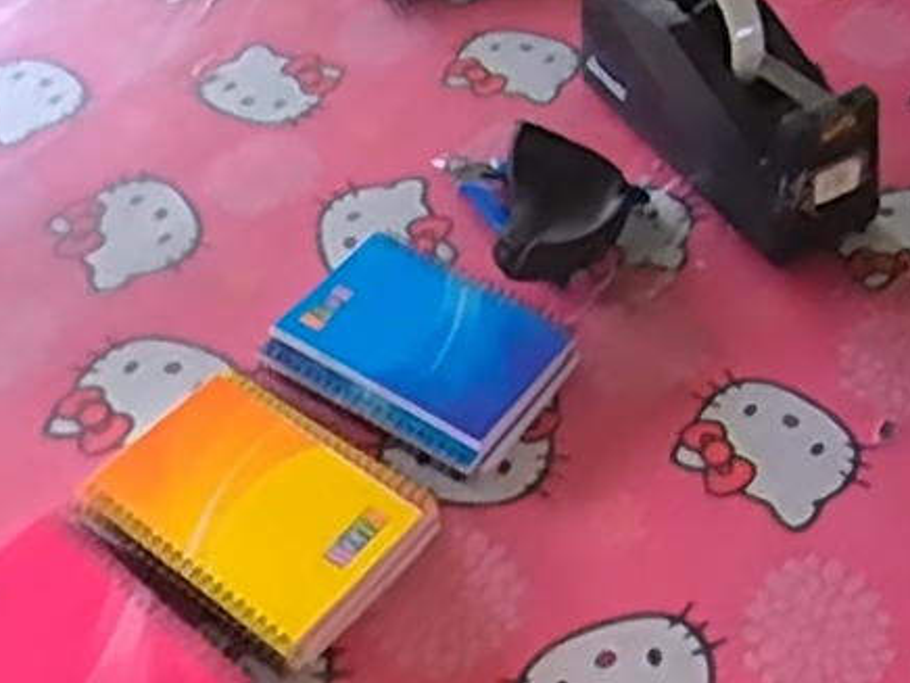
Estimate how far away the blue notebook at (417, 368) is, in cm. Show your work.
Edge pixels: (313, 289), (537, 414)
Actual size: about 12.8 cm
Size in pixels = sqrt((537 - 313)^2 + (414 - 289)^2) = 257 px
Focal length: about 1290 px
Distance from the camera = focal length * actual size / size in pixels = 1290 * 12.8 / 257 = 64.2 cm
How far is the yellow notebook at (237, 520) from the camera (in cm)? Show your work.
Edge pixels: (145, 430), (376, 600)
Actual size: about 12.7 cm
Size in pixels = sqrt((376 - 145)^2 + (600 - 430)^2) = 287 px
Distance from the camera = focal length * actual size / size in pixels = 1290 * 12.7 / 287 = 57.1 cm
